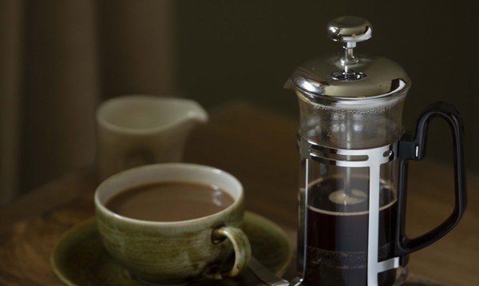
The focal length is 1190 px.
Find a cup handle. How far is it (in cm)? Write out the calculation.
Location: (238, 249)
Edges: (230, 276), (234, 227)
Apparent size = √((234 - 230)² + (276 - 227)²) = 49 px
Actual size ≈ 3.5 cm
Distance from the camera = focal length · actual size / apparent size = 1190 · 3.5 / 49 = 85.0 cm
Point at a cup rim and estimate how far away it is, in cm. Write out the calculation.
Location: (169, 166)
Edges: (94, 196), (243, 188)
Apparent size = √((243 - 94)² + (196 - 188)²) = 149 px
Actual size ≈ 11.0 cm
Distance from the camera = focal length · actual size / apparent size = 1190 · 11.0 / 149 = 87.9 cm
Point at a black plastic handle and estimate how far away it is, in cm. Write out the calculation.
Location: (418, 153)
Edges: (418, 249), (442, 102)
Apparent size = √((442 - 418)² + (249 - 102)²) = 149 px
Actual size ≈ 10.3 cm
Distance from the camera = focal length · actual size / apparent size = 1190 · 10.3 / 149 = 82.3 cm
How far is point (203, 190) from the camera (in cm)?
93.0
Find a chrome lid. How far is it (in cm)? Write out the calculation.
Location: (350, 67)
Edges: (294, 72), (401, 67)
Apparent size = √((401 - 294)² + (72 - 67)²) = 107 px
Actual size ≈ 7.3 cm
Distance from the camera = focal length · actual size / apparent size = 1190 · 7.3 / 107 = 81.2 cm
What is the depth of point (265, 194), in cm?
106.4
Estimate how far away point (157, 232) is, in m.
0.84
